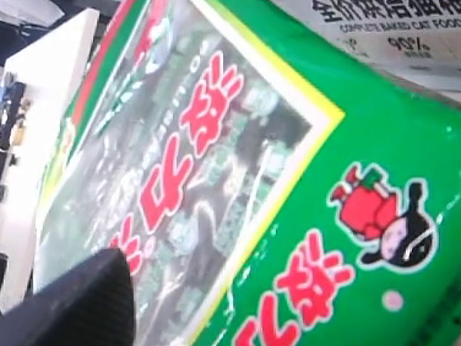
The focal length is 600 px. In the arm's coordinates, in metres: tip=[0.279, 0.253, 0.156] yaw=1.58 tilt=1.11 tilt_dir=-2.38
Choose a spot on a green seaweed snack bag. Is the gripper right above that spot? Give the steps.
Green seaweed snack bag: pixel (283, 205)
Spot straight below the gripper: (314, 325)
Offset right in the picture ~ -0.001 m
Offset up in the picture ~ 0.024 m
Picture right, in the arm's axes = (cos(yaw), sin(yaw)) = (cos(1.58), sin(1.58)) = (-0.009, 1.000)
Picture up, in the arm's axes = (-sin(yaw), cos(yaw)) = (-1.000, -0.009)
Move = offset right * picture right + offset up * picture up = -0.001 * (-0.009, 1.000) + 0.024 * (-1.000, -0.009) = (-0.024, -0.001) m
Goal = tip + move = (0.279, 0.253) + (-0.024, -0.001) = (0.255, 0.252) m
Distance to move = sqrt((-0.024)**2 + (-0.001)**2) = 0.024 m
Lined up (within 0.02 m)? 0.024 >= 0.02, so no
